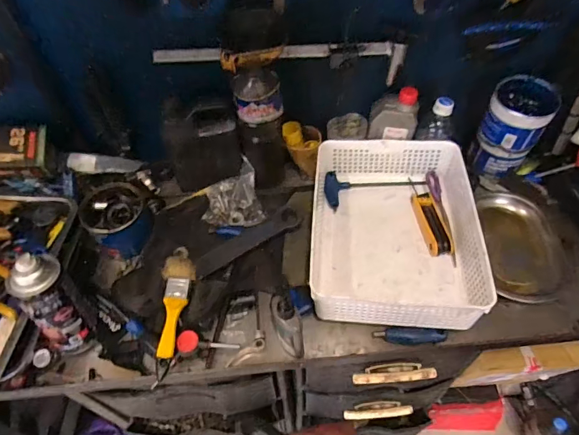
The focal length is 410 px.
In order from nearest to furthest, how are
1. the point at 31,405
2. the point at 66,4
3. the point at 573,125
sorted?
the point at 66,4, the point at 573,125, the point at 31,405

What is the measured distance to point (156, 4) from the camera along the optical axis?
1.866ft

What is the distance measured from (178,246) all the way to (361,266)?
0.316 metres

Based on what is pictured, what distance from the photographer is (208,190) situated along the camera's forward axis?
0.778 metres

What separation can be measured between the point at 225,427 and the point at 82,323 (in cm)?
40.8

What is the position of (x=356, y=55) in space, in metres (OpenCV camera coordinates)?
(0.106, -0.256, 0.648)

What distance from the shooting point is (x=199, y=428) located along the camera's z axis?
82.0 cm

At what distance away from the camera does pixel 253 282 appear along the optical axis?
667 mm

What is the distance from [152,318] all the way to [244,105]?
358 mm

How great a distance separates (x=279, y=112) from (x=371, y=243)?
0.265 metres

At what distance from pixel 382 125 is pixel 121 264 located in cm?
52.0

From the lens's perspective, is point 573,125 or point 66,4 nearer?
point 66,4

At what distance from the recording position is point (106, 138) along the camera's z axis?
756 millimetres

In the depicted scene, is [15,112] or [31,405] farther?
[31,405]

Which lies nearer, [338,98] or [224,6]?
[224,6]

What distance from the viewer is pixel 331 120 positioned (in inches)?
30.87

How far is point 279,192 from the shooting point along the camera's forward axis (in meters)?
0.783

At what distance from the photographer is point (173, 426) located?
823 mm

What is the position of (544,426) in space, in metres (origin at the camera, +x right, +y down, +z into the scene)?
(0.695, 0.570, 1.116)

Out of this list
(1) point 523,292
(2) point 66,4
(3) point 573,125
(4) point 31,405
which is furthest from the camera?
(4) point 31,405

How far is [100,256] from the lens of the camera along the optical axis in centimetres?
71.7

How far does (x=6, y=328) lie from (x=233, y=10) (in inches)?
21.61

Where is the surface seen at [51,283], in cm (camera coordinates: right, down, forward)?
(-30.2, 8.3, 52.0)
